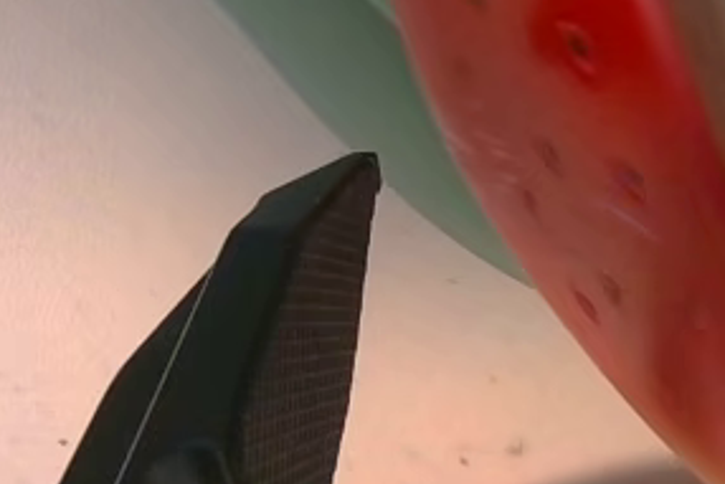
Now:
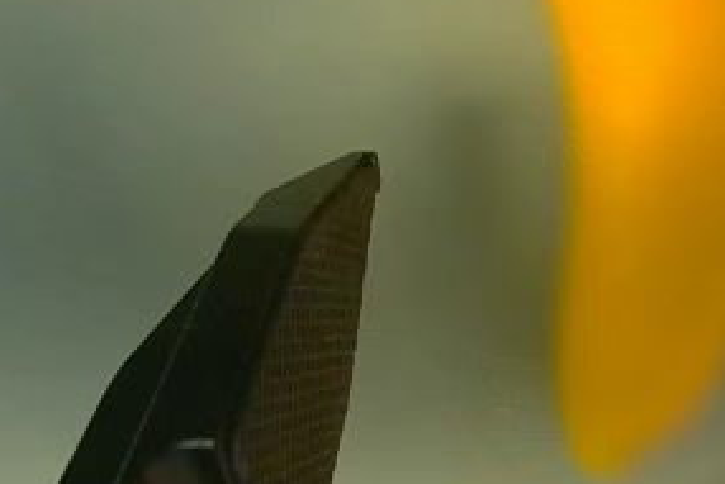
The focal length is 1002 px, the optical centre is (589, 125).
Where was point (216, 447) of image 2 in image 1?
on the gripper
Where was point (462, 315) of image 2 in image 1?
out of view
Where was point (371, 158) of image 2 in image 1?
on the gripper
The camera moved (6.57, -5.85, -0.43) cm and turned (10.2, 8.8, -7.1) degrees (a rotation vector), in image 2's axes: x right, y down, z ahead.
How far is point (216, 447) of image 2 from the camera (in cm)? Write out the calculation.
Match in image 1: it moves with the camera, so can't triangulate
Depth ≈ 7.7 cm
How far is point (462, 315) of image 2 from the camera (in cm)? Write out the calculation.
Match in image 1: out of view, so can't triangulate
Depth ≈ 18.4 cm
